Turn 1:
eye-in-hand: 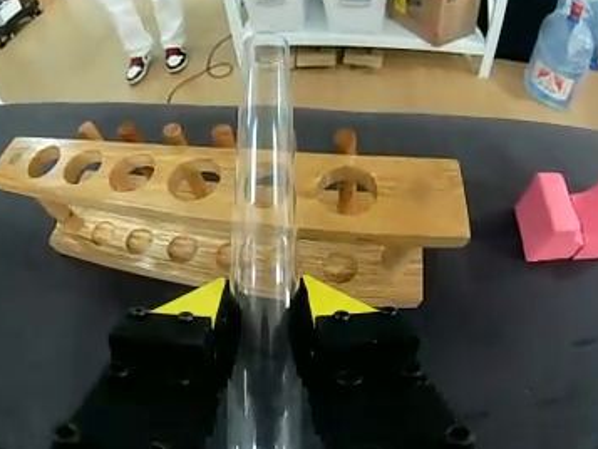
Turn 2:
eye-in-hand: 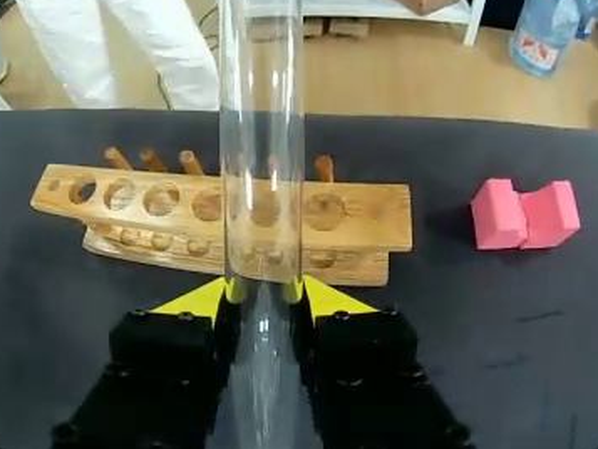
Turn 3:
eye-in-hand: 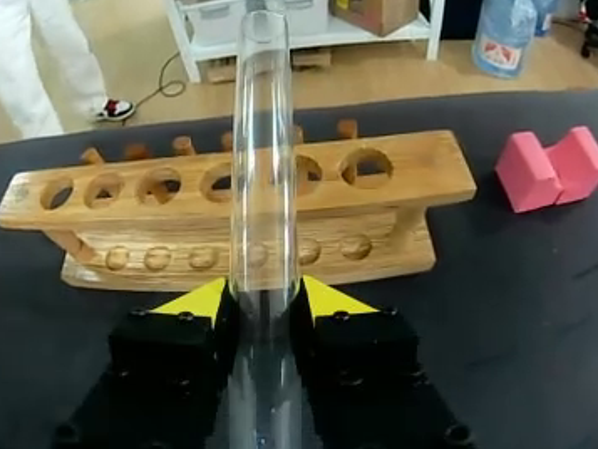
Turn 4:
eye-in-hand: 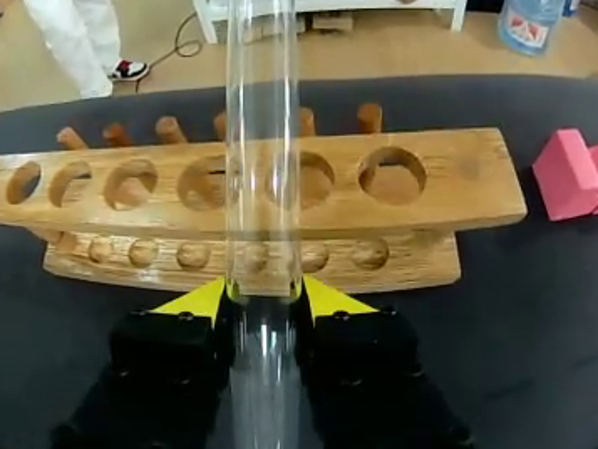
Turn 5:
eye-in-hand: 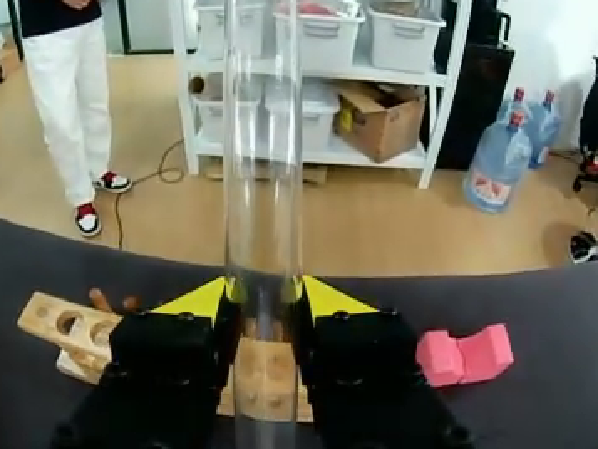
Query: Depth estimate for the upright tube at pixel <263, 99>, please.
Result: 4 inches
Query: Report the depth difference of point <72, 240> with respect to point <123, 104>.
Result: -72 inches
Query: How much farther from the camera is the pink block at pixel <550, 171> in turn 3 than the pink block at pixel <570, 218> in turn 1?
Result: 1 inch
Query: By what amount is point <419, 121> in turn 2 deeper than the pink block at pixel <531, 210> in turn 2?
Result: 3 inches
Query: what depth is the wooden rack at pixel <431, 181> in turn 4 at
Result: 4 inches
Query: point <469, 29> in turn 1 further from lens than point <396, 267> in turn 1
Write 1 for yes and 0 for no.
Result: 1
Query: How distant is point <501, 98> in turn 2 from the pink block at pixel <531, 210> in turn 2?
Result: 51 inches
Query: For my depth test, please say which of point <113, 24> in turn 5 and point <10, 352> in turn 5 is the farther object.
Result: Point <113, 24> in turn 5
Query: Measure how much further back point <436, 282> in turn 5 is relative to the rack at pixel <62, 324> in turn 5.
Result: 6 inches
